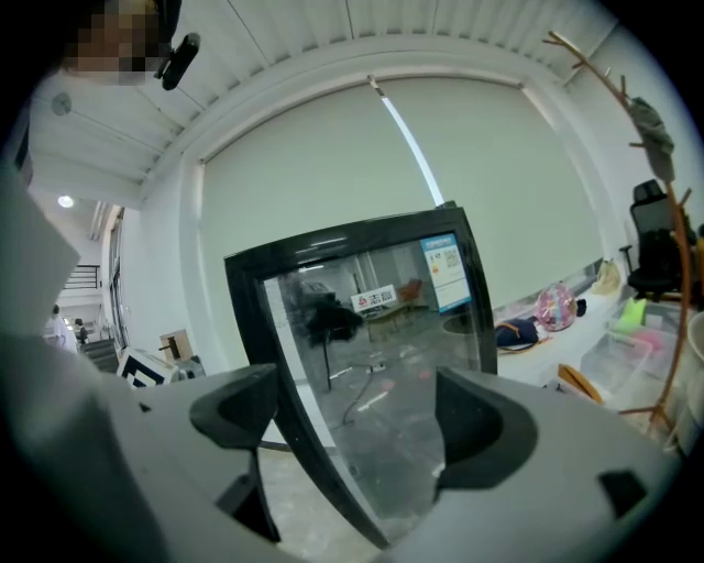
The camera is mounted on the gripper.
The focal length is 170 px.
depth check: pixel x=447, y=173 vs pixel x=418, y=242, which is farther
pixel x=447, y=173
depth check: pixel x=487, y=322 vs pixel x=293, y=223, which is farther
pixel x=293, y=223
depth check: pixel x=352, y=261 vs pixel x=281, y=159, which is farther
pixel x=281, y=159
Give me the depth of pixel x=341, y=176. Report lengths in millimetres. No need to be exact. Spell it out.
nine hundred two millimetres
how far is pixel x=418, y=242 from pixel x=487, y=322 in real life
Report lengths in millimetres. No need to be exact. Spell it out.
one hundred eighty-five millimetres
